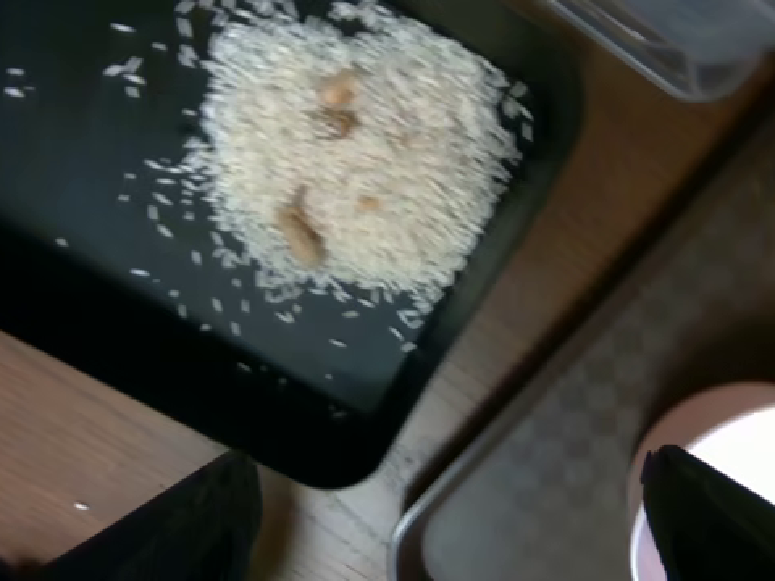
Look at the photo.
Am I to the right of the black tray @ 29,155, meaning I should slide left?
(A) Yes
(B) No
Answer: (A)
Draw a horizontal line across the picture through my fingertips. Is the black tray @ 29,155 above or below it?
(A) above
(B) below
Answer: (A)
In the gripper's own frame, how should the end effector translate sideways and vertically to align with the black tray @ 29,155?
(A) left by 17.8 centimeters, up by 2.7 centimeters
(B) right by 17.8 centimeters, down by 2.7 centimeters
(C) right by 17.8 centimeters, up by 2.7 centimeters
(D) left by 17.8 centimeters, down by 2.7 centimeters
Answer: (A)
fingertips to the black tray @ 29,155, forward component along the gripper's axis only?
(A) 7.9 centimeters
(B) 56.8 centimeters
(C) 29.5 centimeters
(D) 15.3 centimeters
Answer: (D)
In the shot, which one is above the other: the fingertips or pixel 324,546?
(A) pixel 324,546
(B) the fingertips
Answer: (B)
